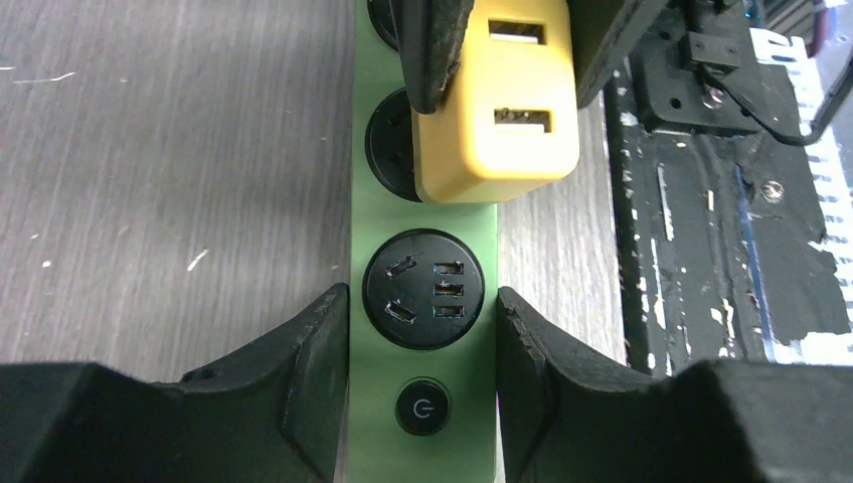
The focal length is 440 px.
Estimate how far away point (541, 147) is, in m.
0.083
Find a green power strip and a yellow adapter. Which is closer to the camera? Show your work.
Green power strip: pixel (392, 455), depth ≈ 12.2 cm
Yellow adapter: pixel (496, 143), depth ≈ 8.2 cm
Compare the depths: 8.2 < 12.2
Closer to the camera: yellow adapter
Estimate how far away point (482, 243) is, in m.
0.136
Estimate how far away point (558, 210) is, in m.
0.197
